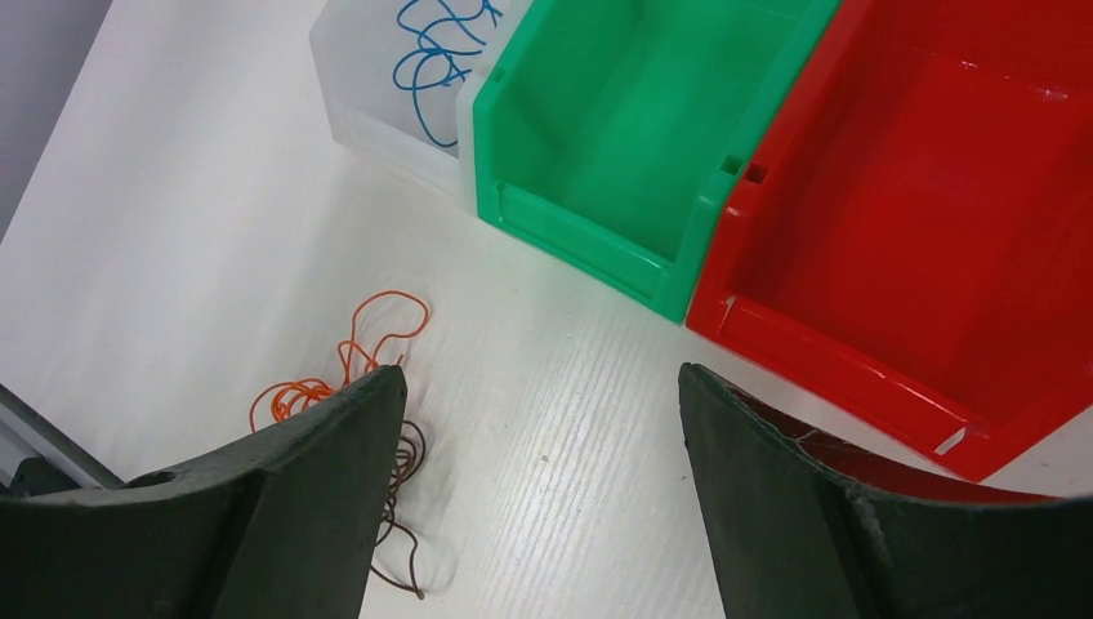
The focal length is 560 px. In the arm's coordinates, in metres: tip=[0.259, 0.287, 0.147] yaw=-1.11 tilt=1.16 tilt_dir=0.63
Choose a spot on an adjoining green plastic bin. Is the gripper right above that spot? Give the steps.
Adjoining green plastic bin: pixel (636, 89)
Where the gripper would land: (641, 407)
Offset right in the image ≈ 0.006 m
Offset up in the image ≈ 0.172 m
Image right, in the arm's axes = (cos(yaw), sin(yaw)) = (cos(-1.11), sin(-1.11)) = (0.445, -0.896)
Image up, in the arm's axes = (-sin(yaw), cos(yaw)) = (0.896, 0.445)
Move = offset right × image right + offset up × image up = 0.006 × (0.445, -0.896) + 0.172 × (0.896, 0.445) = (0.157, 0.071) m
Target = tip + move = (0.259, 0.287) + (0.157, 0.071) = (0.416, 0.358) m
Distance to move = √(0.157² + 0.071²) = 0.172 m
Lined up (within 0.02 m)? 0.172 ≥ 0.02, so no
